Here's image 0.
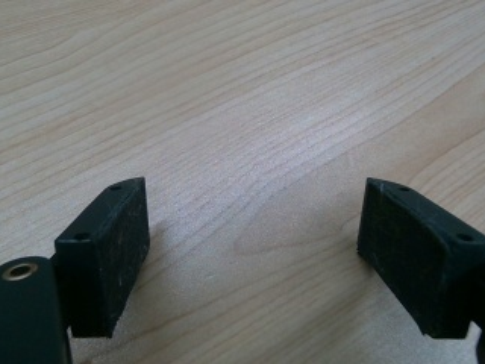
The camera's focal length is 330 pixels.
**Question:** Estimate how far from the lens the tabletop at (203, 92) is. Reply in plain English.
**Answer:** It's about 13.9 cm away.

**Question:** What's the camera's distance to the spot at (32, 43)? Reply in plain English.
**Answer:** The spot at (32, 43) sits about 14.9 cm away.

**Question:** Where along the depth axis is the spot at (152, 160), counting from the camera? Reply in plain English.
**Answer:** Roughly 12.1 cm from the viewpoint.

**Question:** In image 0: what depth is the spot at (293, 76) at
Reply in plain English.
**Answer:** I'd estimate 14.5 cm.

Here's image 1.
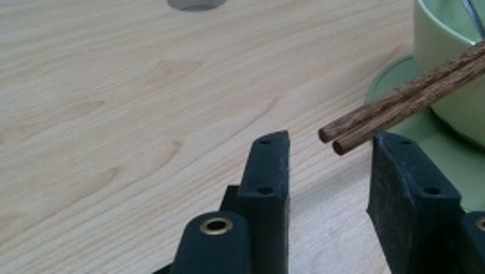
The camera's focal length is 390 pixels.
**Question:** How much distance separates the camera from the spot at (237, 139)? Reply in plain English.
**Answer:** It's about 21.4 cm away.

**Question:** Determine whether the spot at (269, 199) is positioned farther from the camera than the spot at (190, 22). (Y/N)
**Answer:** N

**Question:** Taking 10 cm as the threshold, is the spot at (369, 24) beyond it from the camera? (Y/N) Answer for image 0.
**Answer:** Y

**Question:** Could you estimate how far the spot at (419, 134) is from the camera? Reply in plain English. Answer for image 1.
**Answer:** It's 20.2 cm away.

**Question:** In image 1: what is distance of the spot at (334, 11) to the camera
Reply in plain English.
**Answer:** Approximately 31.8 cm.

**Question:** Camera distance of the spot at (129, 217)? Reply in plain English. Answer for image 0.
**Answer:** 7.9 cm.

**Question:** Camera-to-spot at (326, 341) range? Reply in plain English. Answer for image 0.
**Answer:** Approximately 9.4 cm.

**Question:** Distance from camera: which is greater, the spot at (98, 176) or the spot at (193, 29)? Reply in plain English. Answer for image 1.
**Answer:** The spot at (193, 29) is further.

